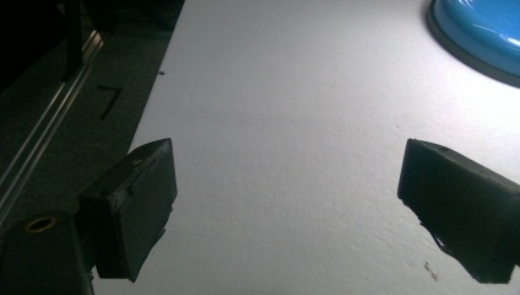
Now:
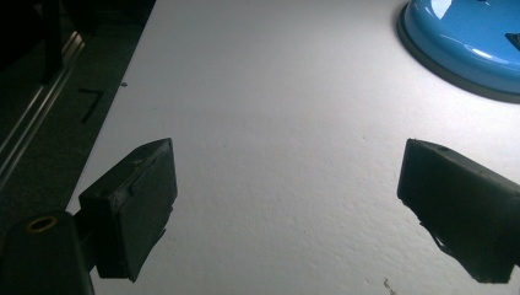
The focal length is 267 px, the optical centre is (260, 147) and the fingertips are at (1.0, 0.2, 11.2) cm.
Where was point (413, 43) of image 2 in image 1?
[444, 34]
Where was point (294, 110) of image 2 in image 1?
[327, 99]
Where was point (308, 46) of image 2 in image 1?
[337, 37]
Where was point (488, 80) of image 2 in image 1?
out of view
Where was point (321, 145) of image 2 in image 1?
[356, 133]
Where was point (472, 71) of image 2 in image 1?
[507, 61]
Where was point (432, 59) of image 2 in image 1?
[464, 50]
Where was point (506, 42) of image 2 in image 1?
out of view
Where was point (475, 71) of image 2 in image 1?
[510, 61]
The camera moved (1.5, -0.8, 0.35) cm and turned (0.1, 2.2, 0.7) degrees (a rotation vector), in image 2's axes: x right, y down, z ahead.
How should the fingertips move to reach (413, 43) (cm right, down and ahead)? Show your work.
Same point in image 1: (444, 34)
Lens distortion: small
With the camera's turn undone = (444, 34) rotated by (-0.1, -2.2, -0.7) degrees = (428, 35)
Shift in x = 428 - 413 = 15 px
Pixels from centre = 428 - 260 = 168 px
Depth = (focal length * move right - pixels from centre * move ahead) / shift = (267 * 1.5 - 168 * 0.35) / 15 = (400.5 - 58.8) / 15 = 341.7 / 15 = 22.8 cm
Right of the camera: about 13.3 cm
Down from the camera: about -8.9 cm
From the fingertips = (right, down, depth) - fingertips = (13.3, -8.9, 22.8) - (1.0, 0.2, 11.2) = (12.3, -9.1, 11.6) cm
If I closed now, would that point be between the fingertips? no
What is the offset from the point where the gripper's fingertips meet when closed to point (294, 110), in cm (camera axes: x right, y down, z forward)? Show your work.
Same point in image 1: (327, 99)
Lens distortion: small
With the camera's turn undone = (327, 99) rotated by (-0.1, -2.2, -0.7) degrees = (316, 99)
Shift in x = 316 - 294 = 22 px
Pixels from centre = 316 - 260 = 56 px
Depth = (focal length * move right - pixels from centre * move ahead) / shift = (267 * 1.5 - 56 * 0.35) / 22 = (400.5 - 19.6) / 22 = 380.9 / 22 = 17.3 cm
Right of the camera = (x - centre x) * depth / focal length = (294 - 260) * 17.3 / 267 = 2.2 cm
Down from the camera = (y - centre y) * depth / focal length = (110 - 147) * 17.3 / 267 = -2.4 cm
From the fingertips = (right, down, depth) - fingertips = (2.2, -2.4, 17.3) - (1.0, 0.2, 11.2) = (1.2, -2.6, 6.1) cm
If I closed now, would that point be between the fingertips? no
